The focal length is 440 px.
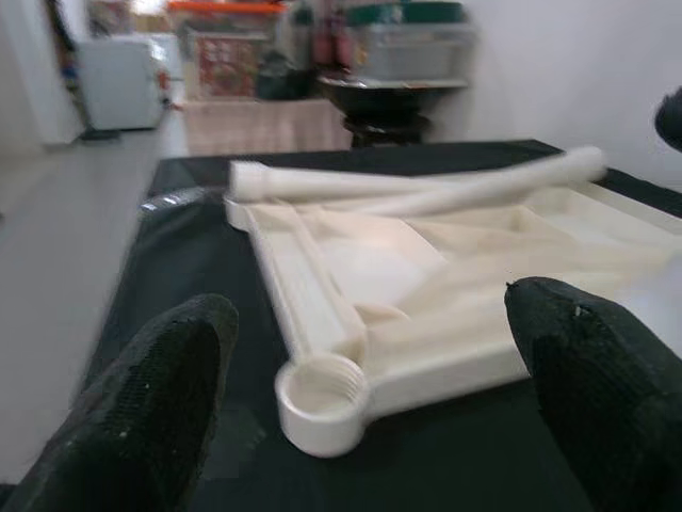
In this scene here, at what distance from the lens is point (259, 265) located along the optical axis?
455 mm

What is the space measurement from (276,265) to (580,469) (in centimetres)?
38.7

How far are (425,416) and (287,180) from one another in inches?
12.58

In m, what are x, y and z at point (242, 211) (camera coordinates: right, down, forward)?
(-0.120, -0.058, 0.512)

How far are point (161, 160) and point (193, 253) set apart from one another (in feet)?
1.207

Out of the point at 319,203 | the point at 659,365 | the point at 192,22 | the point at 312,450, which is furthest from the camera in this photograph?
the point at 192,22

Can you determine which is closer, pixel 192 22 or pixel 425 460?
pixel 425 460

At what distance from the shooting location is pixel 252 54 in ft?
4.223

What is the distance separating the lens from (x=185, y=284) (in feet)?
1.394

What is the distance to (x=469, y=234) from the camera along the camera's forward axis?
50.9 cm

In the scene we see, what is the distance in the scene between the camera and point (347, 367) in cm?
28.2

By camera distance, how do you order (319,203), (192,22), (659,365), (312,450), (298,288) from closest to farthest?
(659,365), (312,450), (298,288), (319,203), (192,22)

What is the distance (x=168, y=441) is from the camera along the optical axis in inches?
2.60

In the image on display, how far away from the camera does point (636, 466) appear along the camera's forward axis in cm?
6.2

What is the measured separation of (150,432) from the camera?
0.062 meters

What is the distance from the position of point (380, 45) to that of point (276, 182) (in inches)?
27.86

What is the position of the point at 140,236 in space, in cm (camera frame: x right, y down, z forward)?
(-24.0, -3.0, 51.1)

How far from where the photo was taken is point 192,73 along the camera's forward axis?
4.214 ft

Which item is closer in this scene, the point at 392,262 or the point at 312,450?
the point at 312,450

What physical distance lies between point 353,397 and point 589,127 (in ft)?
2.638

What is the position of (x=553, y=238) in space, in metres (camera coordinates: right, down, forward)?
(0.246, -0.028, 0.516)

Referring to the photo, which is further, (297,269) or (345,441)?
(297,269)

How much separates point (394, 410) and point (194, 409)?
239 mm
